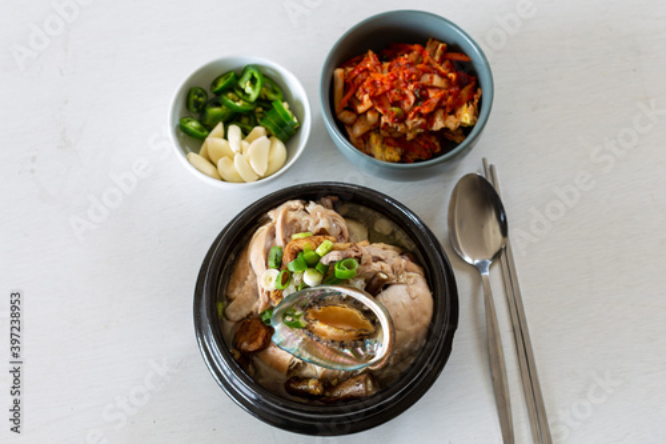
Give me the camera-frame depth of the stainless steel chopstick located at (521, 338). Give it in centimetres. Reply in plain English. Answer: The stainless steel chopstick located at (521, 338) appears at a camera distance of 58.2 centimetres.
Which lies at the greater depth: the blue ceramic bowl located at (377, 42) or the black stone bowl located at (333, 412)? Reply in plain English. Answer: Measured from the camera, the farther of the blue ceramic bowl located at (377, 42) and the black stone bowl located at (333, 412) is the blue ceramic bowl.
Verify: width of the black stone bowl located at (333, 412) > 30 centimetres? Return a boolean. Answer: False
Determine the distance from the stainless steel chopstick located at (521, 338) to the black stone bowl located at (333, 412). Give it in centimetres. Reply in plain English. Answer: The direct distance between the stainless steel chopstick located at (521, 338) and the black stone bowl located at (333, 412) works out to 15.5 centimetres.
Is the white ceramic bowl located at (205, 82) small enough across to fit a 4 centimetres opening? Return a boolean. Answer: False
